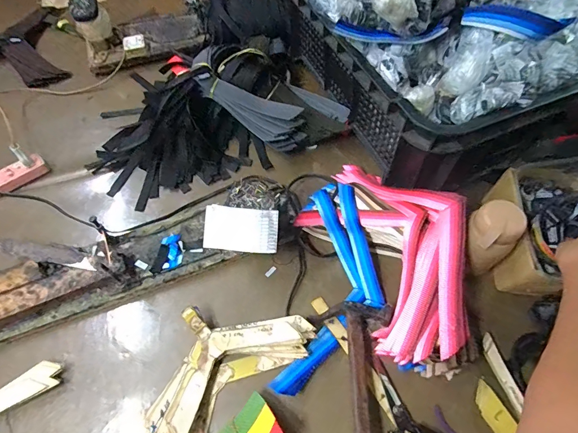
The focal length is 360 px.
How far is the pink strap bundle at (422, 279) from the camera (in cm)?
52.7
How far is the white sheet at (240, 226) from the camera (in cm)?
50.0
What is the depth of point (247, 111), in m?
0.620
